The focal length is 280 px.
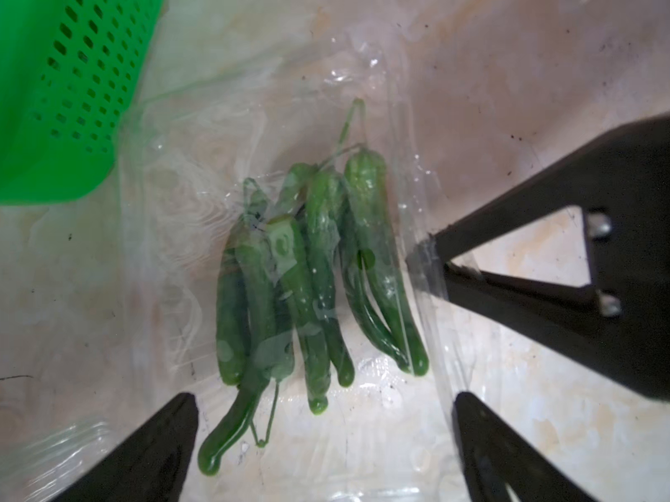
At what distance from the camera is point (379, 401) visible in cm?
18.2

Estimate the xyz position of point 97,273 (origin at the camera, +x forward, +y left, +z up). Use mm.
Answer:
(174, 156, -14)

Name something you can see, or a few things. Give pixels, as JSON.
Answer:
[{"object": "clear container", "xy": [185, 182]}]

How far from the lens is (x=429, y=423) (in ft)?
0.601

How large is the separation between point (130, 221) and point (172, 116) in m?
0.070

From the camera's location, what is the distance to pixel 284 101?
0.181 m

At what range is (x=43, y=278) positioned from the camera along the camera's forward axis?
0.567 feet

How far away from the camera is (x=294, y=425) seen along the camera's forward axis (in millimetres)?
179

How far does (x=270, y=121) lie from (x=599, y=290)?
0.176 metres

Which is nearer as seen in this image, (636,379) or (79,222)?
(636,379)

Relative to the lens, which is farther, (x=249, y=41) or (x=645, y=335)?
(x=249, y=41)

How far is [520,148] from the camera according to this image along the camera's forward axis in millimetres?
188

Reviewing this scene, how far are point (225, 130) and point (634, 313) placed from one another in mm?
201

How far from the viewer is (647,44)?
0.632 feet

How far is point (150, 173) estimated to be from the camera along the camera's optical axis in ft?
0.579

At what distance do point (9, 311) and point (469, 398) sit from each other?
0.267m

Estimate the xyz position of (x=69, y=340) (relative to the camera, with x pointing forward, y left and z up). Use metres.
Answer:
(0.173, 0.173, -0.054)

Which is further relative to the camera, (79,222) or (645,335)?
(79,222)
